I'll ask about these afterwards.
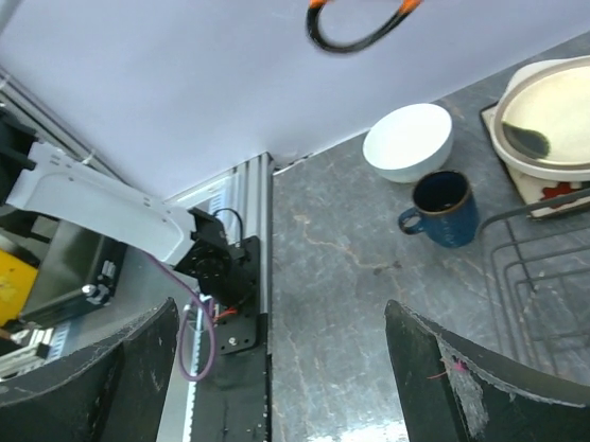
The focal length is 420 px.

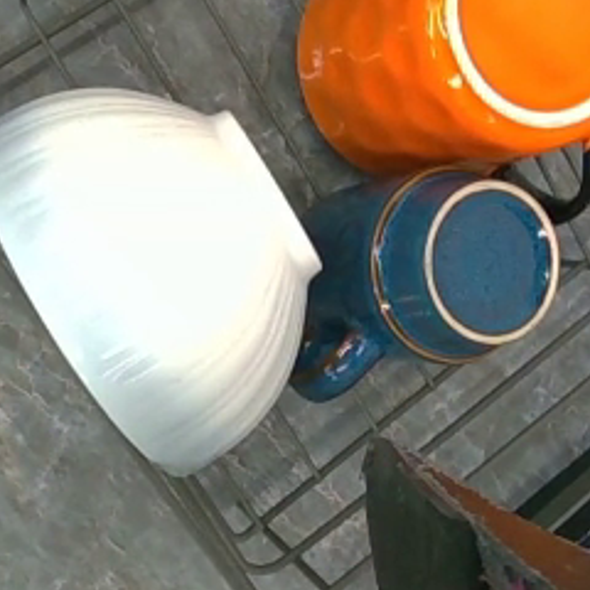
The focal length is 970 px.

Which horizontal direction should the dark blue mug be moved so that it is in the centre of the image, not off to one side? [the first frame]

left

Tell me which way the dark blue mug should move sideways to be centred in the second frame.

left

